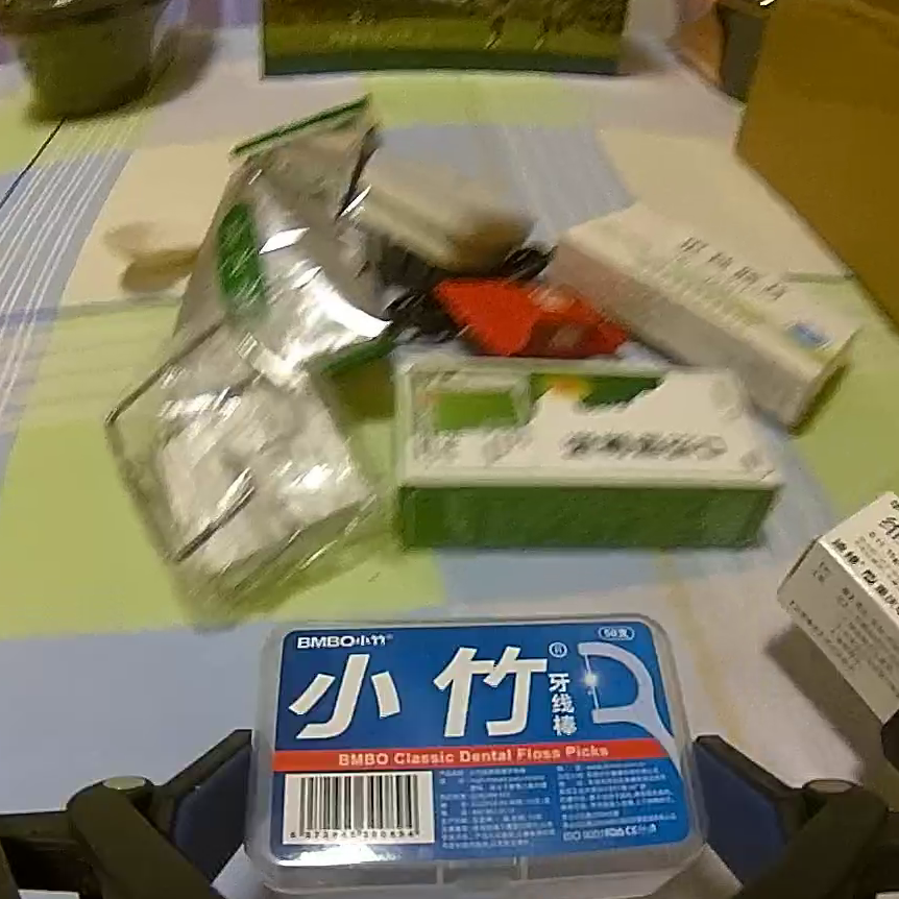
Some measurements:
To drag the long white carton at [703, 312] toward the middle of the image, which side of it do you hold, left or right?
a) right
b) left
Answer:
b) left
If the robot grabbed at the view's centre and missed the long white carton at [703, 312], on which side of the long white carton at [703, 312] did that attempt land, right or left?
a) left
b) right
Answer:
a) left
